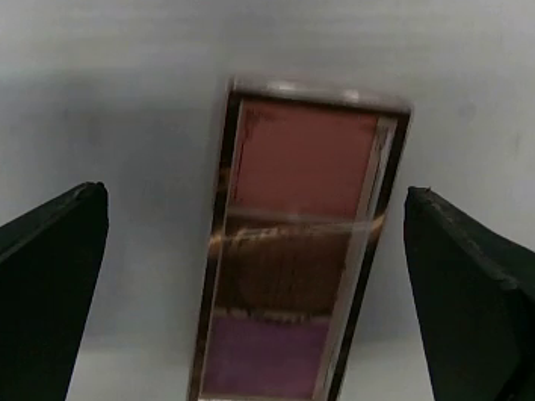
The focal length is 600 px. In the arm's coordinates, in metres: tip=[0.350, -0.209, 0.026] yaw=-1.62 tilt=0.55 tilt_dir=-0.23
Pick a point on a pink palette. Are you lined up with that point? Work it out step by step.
Pink palette: pixel (292, 245)
Going straight down, the gripper lands at: (251, 189)
Error right in the image ≈ 0.011 m
Error up in the image ≈ -0.017 m
Image right, in the arm's axes = (cos(yaw), sin(yaw)) = (cos(-1.62), sin(-1.62)) = (-0.049, -0.999)
Image up, in the arm's axes = (-sin(yaw), cos(yaw)) = (0.999, -0.049)
Move = error right × image right + error up × image up = 0.011 × (-0.049, -0.999) + (-0.017) × (0.999, -0.049) = (-0.018, -0.010) m
Goal = tip + move = (0.350, -0.209) + (-0.018, -0.010) = (0.332, -0.219) m
Distance to move = √((-0.018)² + (-0.010)²) = 0.021 m
Lined up (within 0.02 m)? 0.021 ≥ 0.02, so no
